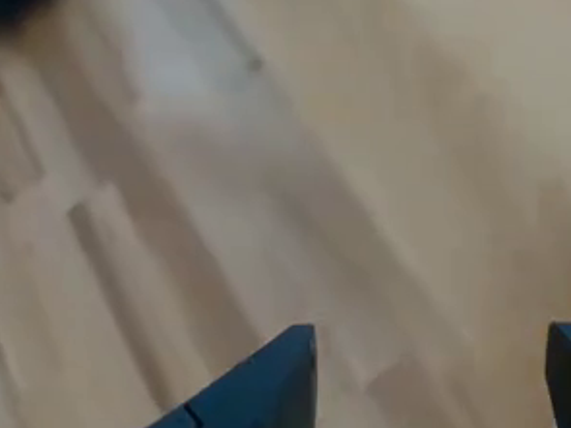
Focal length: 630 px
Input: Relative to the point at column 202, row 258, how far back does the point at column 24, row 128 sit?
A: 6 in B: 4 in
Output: B
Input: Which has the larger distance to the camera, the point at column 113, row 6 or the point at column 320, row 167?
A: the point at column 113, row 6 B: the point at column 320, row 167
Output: A
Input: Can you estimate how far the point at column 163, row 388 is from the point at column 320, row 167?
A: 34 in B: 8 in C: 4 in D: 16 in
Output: B
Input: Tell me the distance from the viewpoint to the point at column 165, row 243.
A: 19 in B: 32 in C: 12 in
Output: A
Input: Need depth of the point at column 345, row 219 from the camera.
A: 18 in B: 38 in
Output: A
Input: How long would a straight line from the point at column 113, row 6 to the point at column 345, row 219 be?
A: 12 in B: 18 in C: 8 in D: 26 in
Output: A
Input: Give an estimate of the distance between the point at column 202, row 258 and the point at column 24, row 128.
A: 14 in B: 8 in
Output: B
